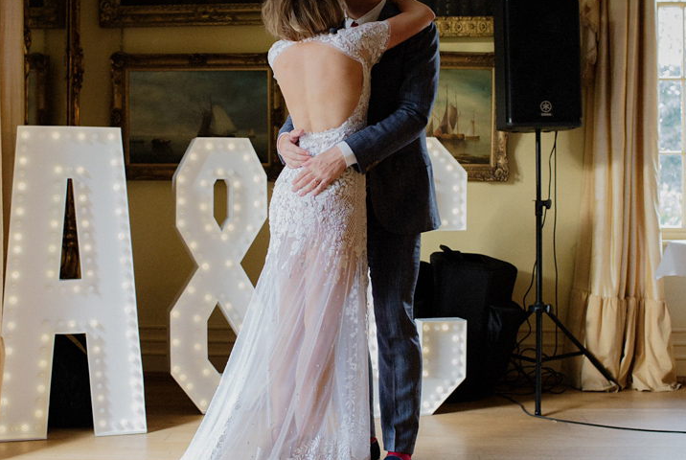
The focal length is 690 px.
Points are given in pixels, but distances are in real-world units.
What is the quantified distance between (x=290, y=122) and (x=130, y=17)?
1992 mm

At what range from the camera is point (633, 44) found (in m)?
3.42

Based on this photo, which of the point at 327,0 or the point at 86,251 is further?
the point at 86,251

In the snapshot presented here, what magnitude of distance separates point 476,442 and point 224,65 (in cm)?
231

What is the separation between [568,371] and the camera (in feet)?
11.8

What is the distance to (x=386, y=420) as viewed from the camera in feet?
6.96

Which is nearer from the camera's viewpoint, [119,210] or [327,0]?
[327,0]

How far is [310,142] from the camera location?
78.3 inches

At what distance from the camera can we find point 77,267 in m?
3.40

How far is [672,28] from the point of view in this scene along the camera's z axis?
374 cm

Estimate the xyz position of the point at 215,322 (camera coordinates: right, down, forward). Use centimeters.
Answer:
(-68, 49, 371)

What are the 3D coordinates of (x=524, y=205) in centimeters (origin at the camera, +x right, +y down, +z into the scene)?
(98, -13, 369)

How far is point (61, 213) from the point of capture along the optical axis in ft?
8.88

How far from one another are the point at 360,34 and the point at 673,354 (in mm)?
2537

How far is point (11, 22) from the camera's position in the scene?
106 inches

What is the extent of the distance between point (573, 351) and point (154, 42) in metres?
2.79

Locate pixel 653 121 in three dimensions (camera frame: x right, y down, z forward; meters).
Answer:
(1.58, -0.55, 3.43)

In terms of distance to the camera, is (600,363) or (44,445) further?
(600,363)

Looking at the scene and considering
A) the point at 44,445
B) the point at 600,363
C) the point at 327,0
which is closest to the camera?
the point at 327,0

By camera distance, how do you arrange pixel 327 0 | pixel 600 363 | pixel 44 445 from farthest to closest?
pixel 600 363
pixel 44 445
pixel 327 0

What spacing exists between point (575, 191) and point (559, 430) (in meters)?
1.48

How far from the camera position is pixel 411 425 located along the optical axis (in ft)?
6.75

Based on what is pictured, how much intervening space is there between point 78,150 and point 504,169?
83.2 inches
